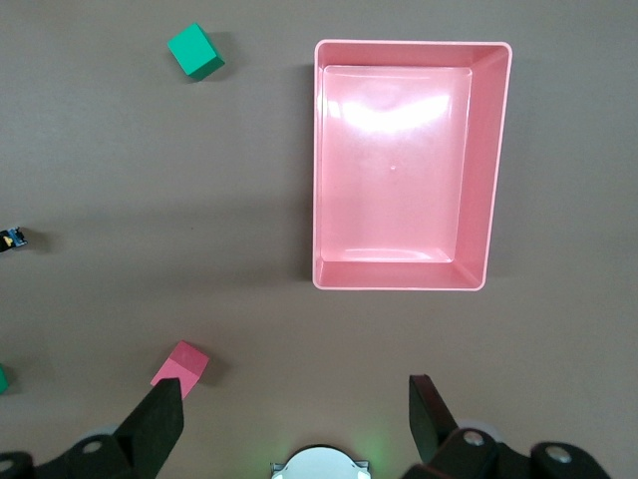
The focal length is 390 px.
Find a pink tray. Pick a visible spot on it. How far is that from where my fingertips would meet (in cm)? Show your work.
Where the fingertips would meet: at (295, 381), depth: about 16.4 cm
Pink tray: at (411, 112), depth: about 56.9 cm
Ahead = object depth - fingertip depth = 56.9 - 16.4 = 40.5 cm
Right of the fingertips: about 14.4 cm
Down from the fingertips: about -25.0 cm
Straight-line distance = sqrt(ahead^2 + right^2 + down^2) = sqrt(40.5^2 + 14.4^2 + (-25.0)^2) = 49.7 cm
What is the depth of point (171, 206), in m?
0.61
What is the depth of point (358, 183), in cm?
59.8
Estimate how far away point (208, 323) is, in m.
0.66
